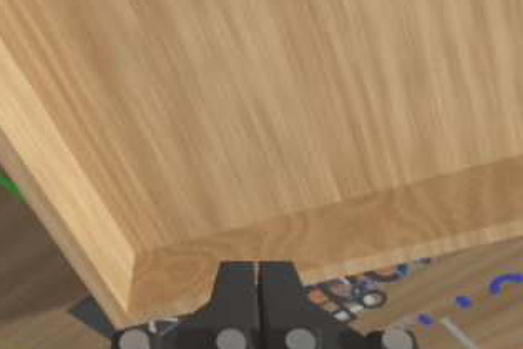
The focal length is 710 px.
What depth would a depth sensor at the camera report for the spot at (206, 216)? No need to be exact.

The spot at (206, 216) has a depth from the camera of 20 cm.

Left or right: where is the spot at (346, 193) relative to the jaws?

To center on the spot at (346, 193), the arm must translate right.

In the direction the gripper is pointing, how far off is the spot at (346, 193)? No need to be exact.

Counting only the direction the gripper points, the spot at (346, 193) is ahead of the jaw tips by 6 cm.

